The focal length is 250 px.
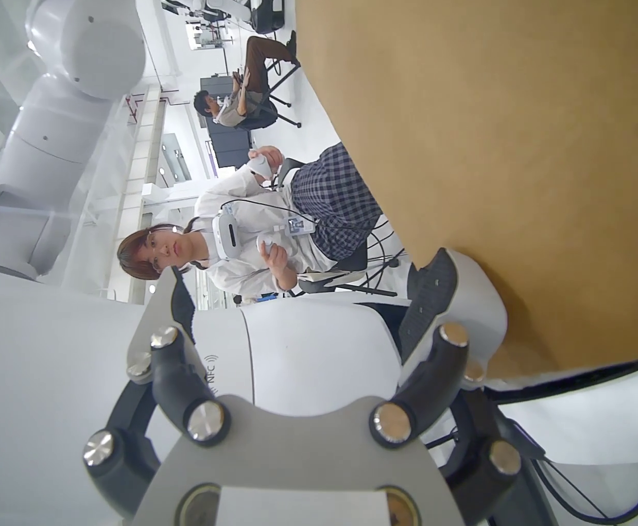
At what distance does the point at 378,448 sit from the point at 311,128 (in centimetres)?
260.5

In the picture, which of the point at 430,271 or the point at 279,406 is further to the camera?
the point at 279,406

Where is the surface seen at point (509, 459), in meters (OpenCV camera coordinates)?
(0.050, 0.052, 0.062)

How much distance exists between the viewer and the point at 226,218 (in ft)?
2.712

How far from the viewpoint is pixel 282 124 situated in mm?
3145

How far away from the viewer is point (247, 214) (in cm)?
86.3

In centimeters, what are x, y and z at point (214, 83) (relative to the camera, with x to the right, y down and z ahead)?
(-211.2, -360.2, 454.4)

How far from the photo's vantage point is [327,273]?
1039 millimetres

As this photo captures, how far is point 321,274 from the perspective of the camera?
103.6 centimetres

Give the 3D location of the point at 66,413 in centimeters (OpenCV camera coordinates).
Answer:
(-20.2, 12.1, 17.6)

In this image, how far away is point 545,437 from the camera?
46.5 centimetres

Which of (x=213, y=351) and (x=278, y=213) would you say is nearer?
(x=213, y=351)

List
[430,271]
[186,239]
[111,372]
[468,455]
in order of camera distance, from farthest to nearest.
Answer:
[186,239] → [111,372] → [430,271] → [468,455]

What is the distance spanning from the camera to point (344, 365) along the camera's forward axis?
0.289m

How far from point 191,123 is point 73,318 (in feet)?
20.003

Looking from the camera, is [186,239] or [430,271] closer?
[430,271]

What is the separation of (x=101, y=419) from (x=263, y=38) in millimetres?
2785

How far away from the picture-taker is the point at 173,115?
15.719 feet

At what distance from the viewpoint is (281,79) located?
2289mm

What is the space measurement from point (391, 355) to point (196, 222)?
2.691ft

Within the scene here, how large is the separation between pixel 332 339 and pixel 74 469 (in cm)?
25.2

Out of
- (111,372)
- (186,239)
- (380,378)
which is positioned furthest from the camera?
(186,239)

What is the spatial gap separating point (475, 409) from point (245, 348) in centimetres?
23.8
